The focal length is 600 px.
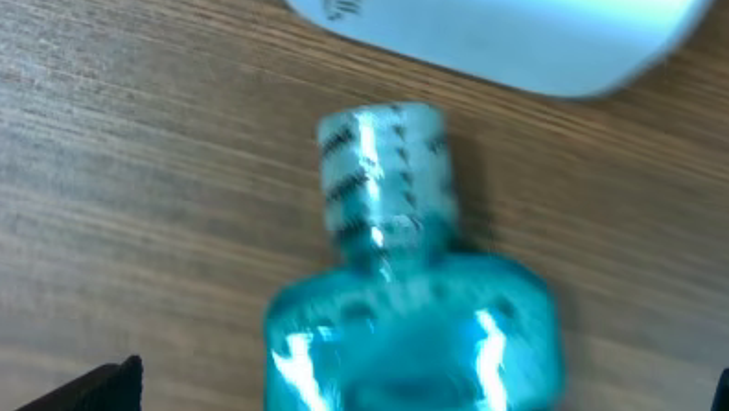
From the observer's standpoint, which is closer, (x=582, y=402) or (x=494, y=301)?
(x=494, y=301)

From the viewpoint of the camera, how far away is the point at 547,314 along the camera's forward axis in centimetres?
14.3

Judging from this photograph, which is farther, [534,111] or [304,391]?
[534,111]

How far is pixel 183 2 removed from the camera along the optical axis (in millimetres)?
169

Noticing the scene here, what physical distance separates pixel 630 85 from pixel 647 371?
0.287 feet

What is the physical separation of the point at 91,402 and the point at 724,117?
0.596 ft

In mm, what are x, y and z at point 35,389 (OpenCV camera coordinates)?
(-88, 50, 173)

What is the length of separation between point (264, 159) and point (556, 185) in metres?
0.086

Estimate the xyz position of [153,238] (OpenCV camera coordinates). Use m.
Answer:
(-0.058, 0.009, 0.172)

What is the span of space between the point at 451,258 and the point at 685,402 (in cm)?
10.0

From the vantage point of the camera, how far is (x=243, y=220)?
0.172m

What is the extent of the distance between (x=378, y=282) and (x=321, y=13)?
0.072 metres

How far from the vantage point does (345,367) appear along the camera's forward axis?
13.7 centimetres

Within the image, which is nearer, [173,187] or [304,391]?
[304,391]

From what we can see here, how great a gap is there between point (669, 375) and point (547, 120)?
3.43 inches

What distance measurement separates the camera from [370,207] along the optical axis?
0.452 ft

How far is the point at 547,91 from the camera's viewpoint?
16.3 cm

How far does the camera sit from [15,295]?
0.171 m

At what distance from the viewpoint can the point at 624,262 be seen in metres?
0.176

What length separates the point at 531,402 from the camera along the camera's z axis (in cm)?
13.9

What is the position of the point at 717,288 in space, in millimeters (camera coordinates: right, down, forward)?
(110, 26, 177)
